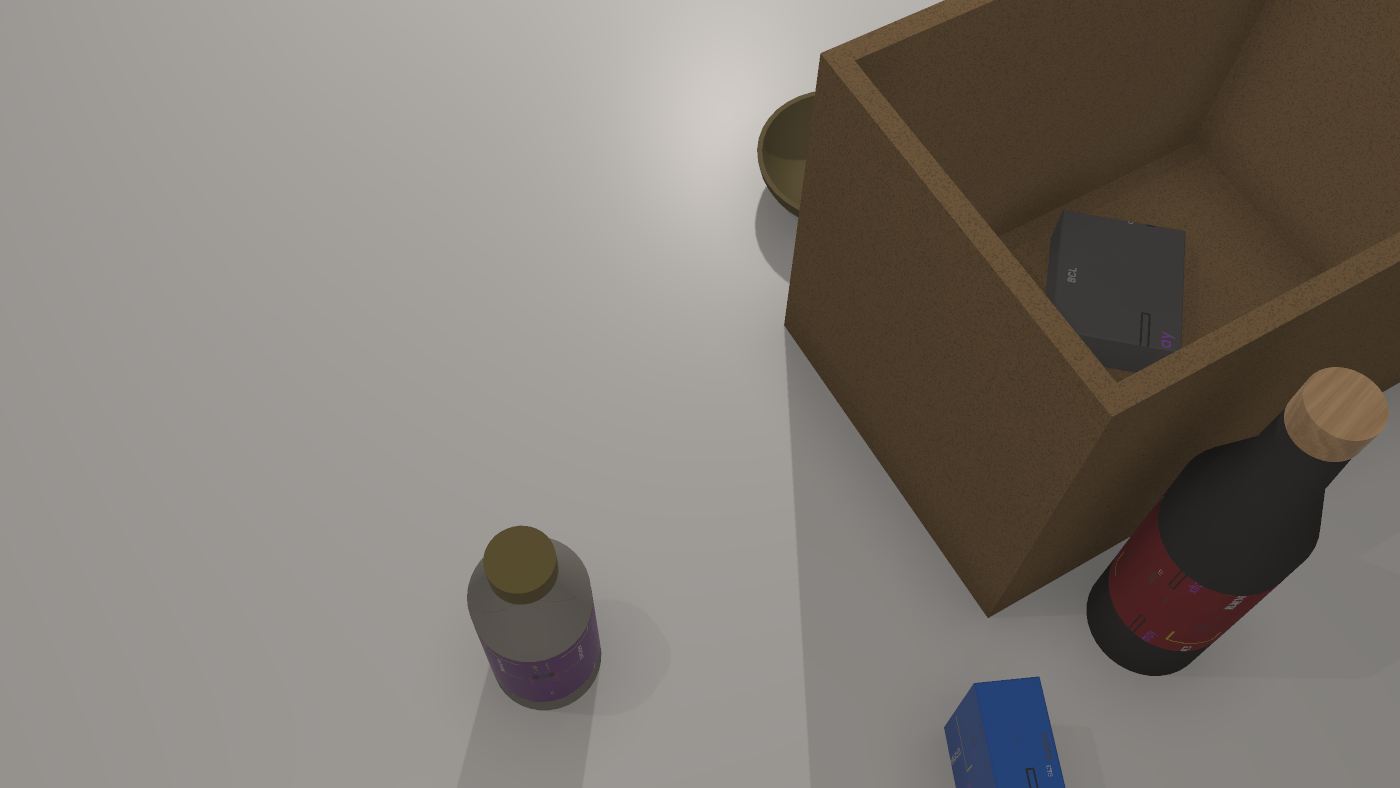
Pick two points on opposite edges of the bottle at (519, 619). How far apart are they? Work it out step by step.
Physical span: about 5.1 cm
Edge pixels: (475, 627), (593, 608)
Span in the image = sqrt((593 - 475)^2 + (627 - 608)^2) = 120 px
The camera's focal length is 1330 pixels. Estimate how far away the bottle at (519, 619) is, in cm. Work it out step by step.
Depth = focal length * physical span / span in the image = 1330 * 5.1 / 120 = 56.5 cm
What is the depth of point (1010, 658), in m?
0.67
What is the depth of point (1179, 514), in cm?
55.2
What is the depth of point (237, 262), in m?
0.77
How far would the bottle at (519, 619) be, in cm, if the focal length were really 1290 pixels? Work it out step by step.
Depth = focal length * physical span / span in the image = 1290 * 5.1 / 120 = 54.8 cm
